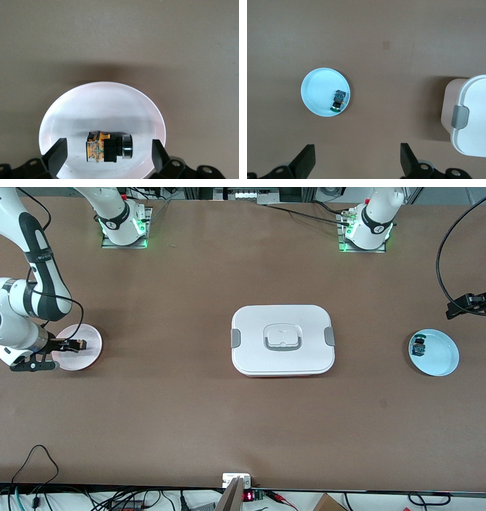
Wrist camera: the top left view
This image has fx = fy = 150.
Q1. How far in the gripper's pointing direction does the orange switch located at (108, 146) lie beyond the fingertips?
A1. roughly 36 millimetres

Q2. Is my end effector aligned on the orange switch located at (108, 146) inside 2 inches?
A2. yes

